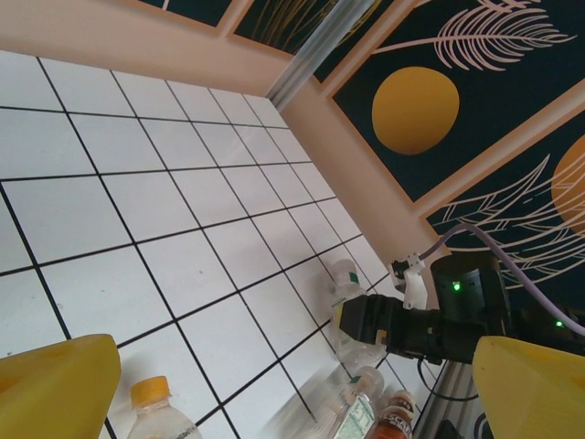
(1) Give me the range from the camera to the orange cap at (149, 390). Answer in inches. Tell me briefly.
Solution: Roughly 11.6 in from the viewpoint.
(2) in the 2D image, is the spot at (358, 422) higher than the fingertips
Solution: No.
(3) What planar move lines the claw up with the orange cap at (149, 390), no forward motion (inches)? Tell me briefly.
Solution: Slide 4.6 in left and 7.2 in down.
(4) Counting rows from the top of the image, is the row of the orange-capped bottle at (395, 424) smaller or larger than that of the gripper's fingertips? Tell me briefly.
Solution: The row number is larger for the orange-capped bottle at (395, 424).
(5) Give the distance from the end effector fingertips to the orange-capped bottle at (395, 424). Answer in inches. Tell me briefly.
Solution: Something like 16.5 in.
